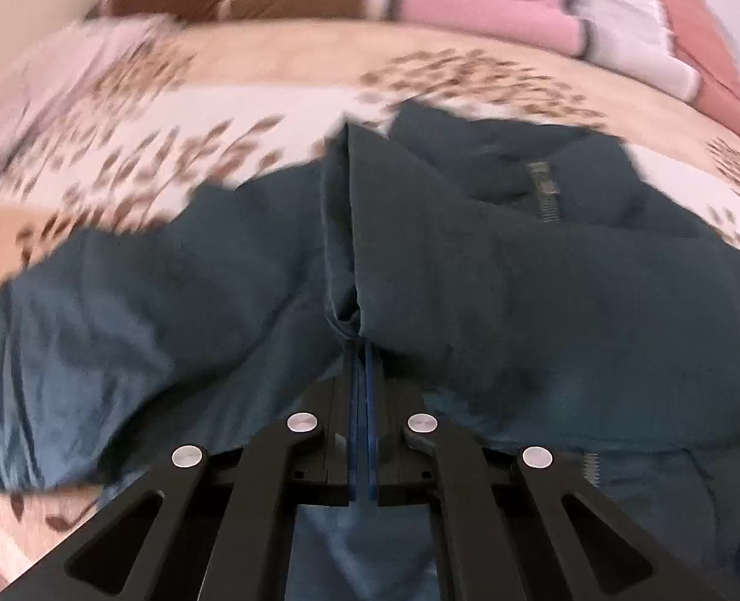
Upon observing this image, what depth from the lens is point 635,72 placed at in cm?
56.7

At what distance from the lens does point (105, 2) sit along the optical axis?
507 millimetres

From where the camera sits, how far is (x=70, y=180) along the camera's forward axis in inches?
11.93

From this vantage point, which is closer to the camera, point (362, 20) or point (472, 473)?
point (472, 473)

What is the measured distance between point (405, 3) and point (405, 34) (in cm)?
11.0

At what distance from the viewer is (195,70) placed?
0.44 m

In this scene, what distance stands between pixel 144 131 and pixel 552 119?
0.51 m

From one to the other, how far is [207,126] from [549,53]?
2.164 ft

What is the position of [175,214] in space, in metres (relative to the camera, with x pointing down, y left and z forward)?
(-0.070, 0.165, 0.280)

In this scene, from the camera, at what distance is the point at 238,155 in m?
0.32

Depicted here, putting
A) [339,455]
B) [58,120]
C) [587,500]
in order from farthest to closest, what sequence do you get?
[58,120]
[339,455]
[587,500]

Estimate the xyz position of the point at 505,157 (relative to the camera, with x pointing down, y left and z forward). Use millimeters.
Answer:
(-121, -118, 290)

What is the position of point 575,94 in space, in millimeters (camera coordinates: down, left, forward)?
(-320, -335, 465)

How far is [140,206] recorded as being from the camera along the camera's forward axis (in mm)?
283

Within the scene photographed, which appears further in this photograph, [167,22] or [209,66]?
[167,22]

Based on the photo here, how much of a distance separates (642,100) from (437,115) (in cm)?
56.8

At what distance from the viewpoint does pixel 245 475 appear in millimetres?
66

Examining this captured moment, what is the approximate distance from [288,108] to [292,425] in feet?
1.27

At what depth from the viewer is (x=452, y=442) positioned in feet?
0.26

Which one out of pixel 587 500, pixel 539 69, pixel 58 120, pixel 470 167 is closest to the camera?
pixel 587 500

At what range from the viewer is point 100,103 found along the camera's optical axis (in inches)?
15.64

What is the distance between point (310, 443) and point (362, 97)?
0.42 metres
